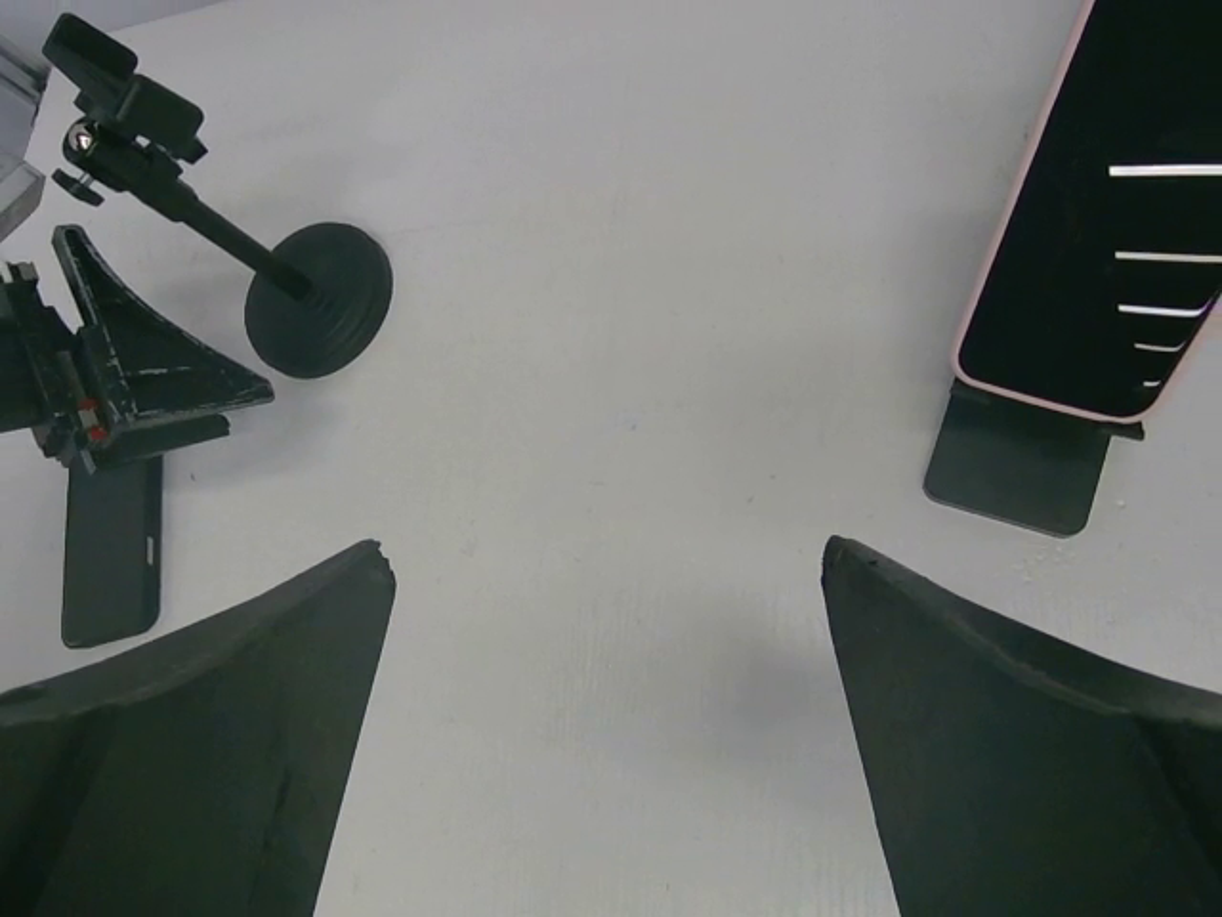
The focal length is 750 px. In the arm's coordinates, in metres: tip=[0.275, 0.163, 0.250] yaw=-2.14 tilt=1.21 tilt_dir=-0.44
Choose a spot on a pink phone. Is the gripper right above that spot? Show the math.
Pink phone: pixel (1127, 230)
Spot straight below the gripper: (766, 642)
Gap right in the image ≈ 0.142 m
Gap up in the image ≈ 0.120 m
Image right, in the arm's axes = (cos(yaw), sin(yaw)) = (cos(-2.14), sin(-2.14)) = (-0.539, -0.842)
Image up, in the arm's axes = (-sin(yaw), cos(yaw)) = (0.842, -0.539)
Move = gap right · image right + gap up · image up = 0.142 · (-0.539, -0.842) + 0.120 · (0.842, -0.539) = (0.025, -0.184) m
New position = tip + move = (0.275, 0.163) + (0.025, -0.184) = (0.300, -0.021) m
Distance to move = √(0.025² + (-0.184)²) = 0.186 m
Lined up (within 0.02 m)? 0.186 ≥ 0.02, so no
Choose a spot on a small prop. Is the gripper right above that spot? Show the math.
Small prop: pixel (1012, 461)
Spot straight below the gripper: (766, 642)
Gap right in the image ≈ 0.118 m
Gap up in the image ≈ 0.079 m
Image right, in the arm's axes = (cos(yaw), sin(yaw)) = (cos(-2.14), sin(-2.14)) = (-0.539, -0.842)
Image up, in the arm's axes = (-sin(yaw), cos(yaw)) = (0.842, -0.539)
Move = gap right · image right + gap up · image up = 0.118 · (-0.539, -0.842) + 0.079 · (0.842, -0.539) = (0.003, -0.142) m
New position = tip + move = (0.275, 0.163) + (0.003, -0.142) = (0.278, 0.021) m
Distance to move = √(0.003² + (-0.142)²) = 0.142 m
Lined up (within 0.02 m)? 0.142 ≥ 0.02, so no
